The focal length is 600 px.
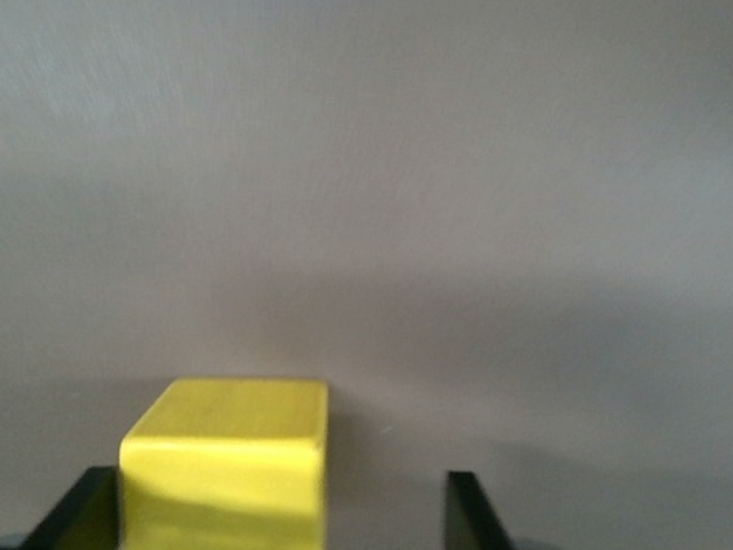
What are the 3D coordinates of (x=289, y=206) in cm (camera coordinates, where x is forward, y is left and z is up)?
(18.0, 2.4, 2.1)

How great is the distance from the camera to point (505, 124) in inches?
7.09

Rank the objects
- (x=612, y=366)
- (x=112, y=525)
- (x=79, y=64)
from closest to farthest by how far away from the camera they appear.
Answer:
(x=112, y=525) → (x=79, y=64) → (x=612, y=366)

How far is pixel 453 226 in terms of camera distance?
0.184 metres

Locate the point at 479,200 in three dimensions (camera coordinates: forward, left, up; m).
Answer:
(0.183, -0.034, 0.022)

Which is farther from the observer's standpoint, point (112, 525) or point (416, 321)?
point (416, 321)

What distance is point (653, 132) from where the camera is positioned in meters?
0.183

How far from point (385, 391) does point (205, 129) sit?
3.84 inches

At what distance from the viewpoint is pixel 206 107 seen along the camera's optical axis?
0.175 metres

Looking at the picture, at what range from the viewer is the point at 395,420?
0.629ft

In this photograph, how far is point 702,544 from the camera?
20.2 centimetres

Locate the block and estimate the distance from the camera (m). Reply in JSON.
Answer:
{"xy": [228, 518], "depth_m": 0.142}

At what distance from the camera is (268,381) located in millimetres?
187

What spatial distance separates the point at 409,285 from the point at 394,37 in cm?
7.3

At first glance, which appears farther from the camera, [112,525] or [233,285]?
[233,285]

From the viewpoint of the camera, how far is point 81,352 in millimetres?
184

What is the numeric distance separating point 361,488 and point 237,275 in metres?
0.080
